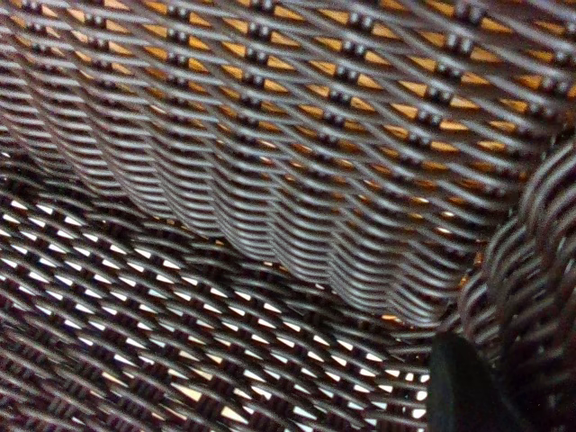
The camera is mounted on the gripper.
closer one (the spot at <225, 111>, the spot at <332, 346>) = The spot at <225, 111>
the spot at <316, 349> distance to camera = 0.210 metres
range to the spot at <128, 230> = 0.238 metres
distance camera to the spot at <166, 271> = 0.229 metres
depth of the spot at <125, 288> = 0.228 metres
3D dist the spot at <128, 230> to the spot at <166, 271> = 0.026 metres
